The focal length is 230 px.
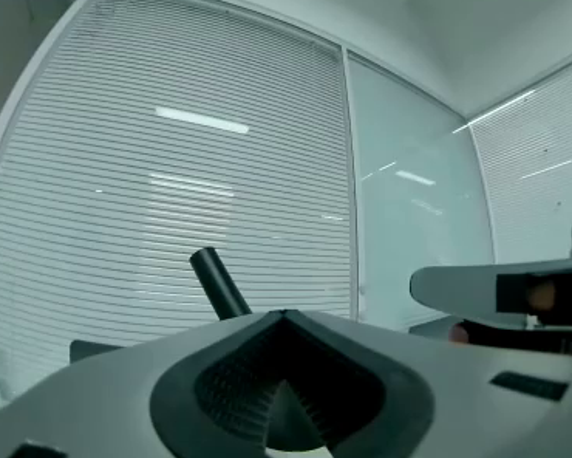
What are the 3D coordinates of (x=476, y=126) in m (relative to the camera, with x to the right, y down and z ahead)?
(1.474, -0.739, 1.397)

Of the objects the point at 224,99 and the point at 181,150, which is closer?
the point at 181,150

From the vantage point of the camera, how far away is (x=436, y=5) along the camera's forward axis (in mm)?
1368

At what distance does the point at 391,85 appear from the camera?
3.676 ft

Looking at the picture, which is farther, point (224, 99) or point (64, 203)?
point (224, 99)

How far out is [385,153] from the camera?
3.249 ft

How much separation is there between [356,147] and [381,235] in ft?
1.221

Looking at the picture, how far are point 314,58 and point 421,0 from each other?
1911 millimetres

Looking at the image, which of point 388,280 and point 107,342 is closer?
point 107,342

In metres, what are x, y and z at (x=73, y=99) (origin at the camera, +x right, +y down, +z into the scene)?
(-0.666, -0.384, 0.498)

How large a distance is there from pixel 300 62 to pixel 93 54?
2.763 feet

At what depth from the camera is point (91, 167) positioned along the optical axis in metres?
0.524

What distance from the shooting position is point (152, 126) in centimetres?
60.8

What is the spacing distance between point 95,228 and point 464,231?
1683mm

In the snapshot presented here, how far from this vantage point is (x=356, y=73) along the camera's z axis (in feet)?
3.323

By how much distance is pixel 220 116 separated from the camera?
70.5 cm

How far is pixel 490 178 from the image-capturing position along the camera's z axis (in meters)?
1.342

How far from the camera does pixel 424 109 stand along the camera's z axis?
48.09 inches

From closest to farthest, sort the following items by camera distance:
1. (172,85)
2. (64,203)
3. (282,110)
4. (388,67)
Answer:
(64,203)
(172,85)
(282,110)
(388,67)

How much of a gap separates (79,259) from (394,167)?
1.218m

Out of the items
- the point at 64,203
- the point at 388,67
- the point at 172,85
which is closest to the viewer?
the point at 64,203

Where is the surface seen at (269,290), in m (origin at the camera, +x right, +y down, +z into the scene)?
(-0.048, 0.187, 0.706)

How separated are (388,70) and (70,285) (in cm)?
170.8
